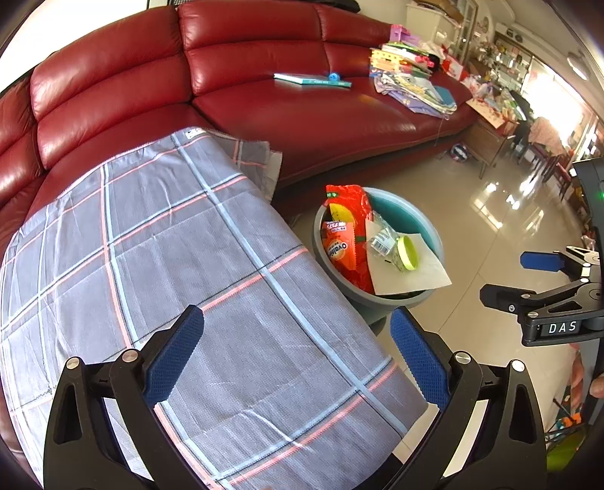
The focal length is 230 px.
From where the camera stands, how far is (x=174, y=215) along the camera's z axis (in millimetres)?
278

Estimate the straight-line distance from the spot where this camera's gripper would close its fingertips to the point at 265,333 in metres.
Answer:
0.094

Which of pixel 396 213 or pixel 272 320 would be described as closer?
pixel 272 320

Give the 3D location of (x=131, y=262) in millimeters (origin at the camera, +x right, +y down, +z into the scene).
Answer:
(-200, 21, 232)

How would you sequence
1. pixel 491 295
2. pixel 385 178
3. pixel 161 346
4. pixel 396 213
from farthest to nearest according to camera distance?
1. pixel 385 178
2. pixel 396 213
3. pixel 491 295
4. pixel 161 346

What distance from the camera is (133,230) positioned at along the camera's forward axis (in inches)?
10.20

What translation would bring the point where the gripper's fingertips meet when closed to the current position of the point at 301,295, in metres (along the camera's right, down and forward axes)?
(0.006, 0.016, 0.100)

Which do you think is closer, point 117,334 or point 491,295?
point 491,295

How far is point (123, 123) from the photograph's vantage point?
588mm

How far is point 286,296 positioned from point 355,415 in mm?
139

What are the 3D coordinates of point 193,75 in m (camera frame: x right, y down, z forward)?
(-0.406, -0.676, 0.675)

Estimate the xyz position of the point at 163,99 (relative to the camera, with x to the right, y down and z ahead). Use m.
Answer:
(-0.505, -0.558, 0.654)

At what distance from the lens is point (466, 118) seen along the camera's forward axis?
1.003m

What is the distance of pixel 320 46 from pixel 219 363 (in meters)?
1.337

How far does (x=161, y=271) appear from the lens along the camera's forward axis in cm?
23.1

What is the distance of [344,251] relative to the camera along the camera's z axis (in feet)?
0.983

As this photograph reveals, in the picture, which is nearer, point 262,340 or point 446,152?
point 262,340

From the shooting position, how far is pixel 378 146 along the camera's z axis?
2.257ft

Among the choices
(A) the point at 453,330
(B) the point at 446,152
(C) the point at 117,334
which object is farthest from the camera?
(B) the point at 446,152

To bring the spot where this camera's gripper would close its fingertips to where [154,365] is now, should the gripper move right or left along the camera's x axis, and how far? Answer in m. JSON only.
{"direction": "left", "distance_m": 0.047}

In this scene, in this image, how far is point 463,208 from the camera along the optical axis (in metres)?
1.093

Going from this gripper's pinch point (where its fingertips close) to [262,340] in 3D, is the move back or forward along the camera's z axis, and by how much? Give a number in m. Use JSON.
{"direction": "forward", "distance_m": 0.072}

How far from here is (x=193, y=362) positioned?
0.182 metres

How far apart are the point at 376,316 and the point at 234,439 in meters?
0.267

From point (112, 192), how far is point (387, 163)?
91.6cm

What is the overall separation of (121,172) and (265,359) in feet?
1.330

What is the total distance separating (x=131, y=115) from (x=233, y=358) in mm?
911
